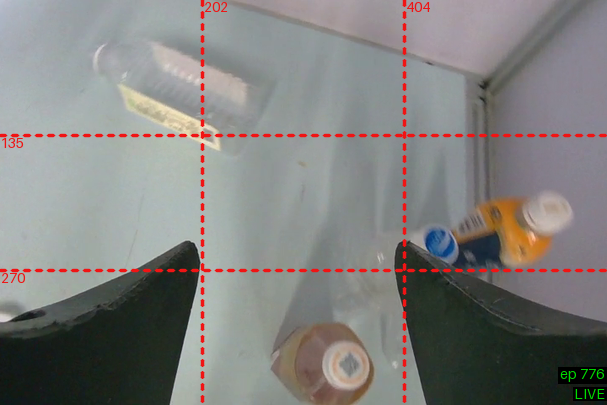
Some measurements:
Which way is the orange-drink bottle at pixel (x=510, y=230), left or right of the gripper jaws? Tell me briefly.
It's right for the orange-drink bottle at pixel (x=510, y=230).

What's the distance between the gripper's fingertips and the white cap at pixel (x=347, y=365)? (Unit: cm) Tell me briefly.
The fingertips are 15.1 cm from the white cap at pixel (x=347, y=365).

